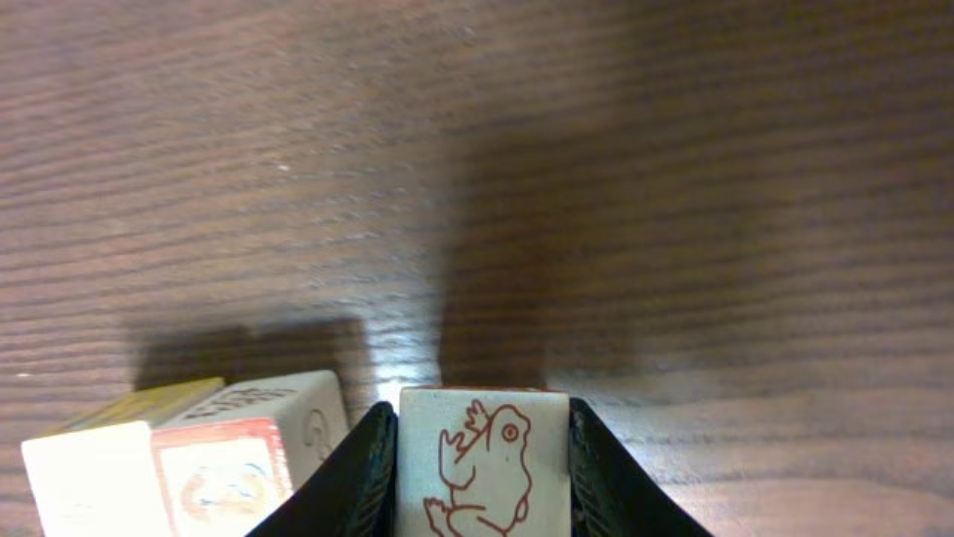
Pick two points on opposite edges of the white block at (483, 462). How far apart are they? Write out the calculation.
Real size: about 2.9 cm
Endpoints: (398, 462), (567, 462)
Apparent size = 567 - 398 = 169 px
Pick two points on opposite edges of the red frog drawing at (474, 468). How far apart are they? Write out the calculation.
Real size: about 1.5 cm
Endpoints: (440, 468), (526, 468)
Apparent size = 526 - 440 = 86 px
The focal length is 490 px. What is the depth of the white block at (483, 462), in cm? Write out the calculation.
Distance from the camera = focal length * real size / apparent size = 490 * 2.9 / 169 = 8.4 cm
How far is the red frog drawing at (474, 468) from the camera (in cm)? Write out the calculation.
Distance from the camera = focal length * real size / apparent size = 490 * 1.5 / 86 = 8.5 cm
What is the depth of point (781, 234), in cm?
10.7
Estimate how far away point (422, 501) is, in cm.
8.2
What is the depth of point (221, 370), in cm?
12.8
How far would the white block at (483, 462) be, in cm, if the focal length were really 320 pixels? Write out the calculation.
Distance from the camera = focal length * real size / apparent size = 320 * 2.9 / 169 = 5.5 cm
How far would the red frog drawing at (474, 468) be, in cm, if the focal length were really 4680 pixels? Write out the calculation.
Distance from the camera = focal length * real size / apparent size = 4680 * 1.5 / 86 = 81.6 cm
